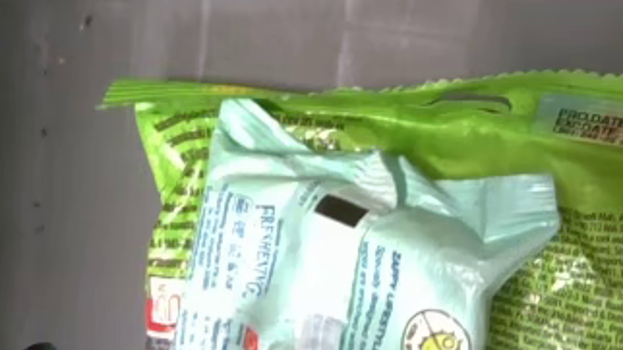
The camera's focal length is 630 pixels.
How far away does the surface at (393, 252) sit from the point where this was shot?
It's about 11.7 cm away.
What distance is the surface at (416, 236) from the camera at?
Maybe 11.7 cm.
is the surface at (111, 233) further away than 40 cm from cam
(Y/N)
N
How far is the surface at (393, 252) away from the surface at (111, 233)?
Approximately 9.5 cm.
